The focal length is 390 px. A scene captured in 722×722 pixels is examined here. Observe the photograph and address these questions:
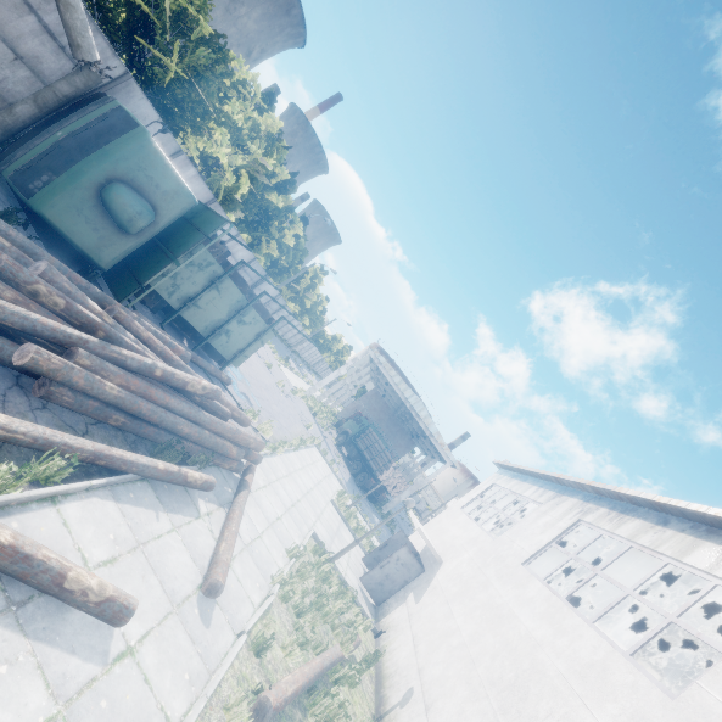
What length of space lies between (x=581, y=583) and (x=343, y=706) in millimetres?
5579

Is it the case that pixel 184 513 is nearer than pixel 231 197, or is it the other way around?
pixel 184 513

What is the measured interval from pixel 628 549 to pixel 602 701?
3.72 m

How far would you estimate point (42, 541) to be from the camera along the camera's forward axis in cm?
428

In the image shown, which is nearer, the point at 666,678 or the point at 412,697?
the point at 412,697

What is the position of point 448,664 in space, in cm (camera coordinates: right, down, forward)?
(200, 691, 877)

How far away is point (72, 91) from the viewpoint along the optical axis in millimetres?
8768

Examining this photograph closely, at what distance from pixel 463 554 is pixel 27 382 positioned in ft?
43.4

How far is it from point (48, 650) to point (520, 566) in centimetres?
1042

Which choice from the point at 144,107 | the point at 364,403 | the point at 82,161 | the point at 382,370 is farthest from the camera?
the point at 364,403

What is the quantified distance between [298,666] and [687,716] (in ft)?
19.6

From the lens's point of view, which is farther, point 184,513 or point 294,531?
point 294,531

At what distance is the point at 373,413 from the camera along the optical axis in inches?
2266

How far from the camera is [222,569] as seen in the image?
6.39 m

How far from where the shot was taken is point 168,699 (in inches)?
174

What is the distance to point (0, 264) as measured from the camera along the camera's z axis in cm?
534

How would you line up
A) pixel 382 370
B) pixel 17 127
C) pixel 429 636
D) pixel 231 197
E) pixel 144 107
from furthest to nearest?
pixel 382 370
pixel 231 197
pixel 144 107
pixel 429 636
pixel 17 127

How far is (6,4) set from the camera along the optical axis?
319 inches

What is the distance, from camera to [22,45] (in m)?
8.76

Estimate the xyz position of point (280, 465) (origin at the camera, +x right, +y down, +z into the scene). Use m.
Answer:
(-3.07, 4.02, 14.88)

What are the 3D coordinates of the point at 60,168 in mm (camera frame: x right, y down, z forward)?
(-6541, -4176, 8601)

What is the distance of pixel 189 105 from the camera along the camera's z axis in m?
13.2

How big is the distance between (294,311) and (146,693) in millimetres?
61867
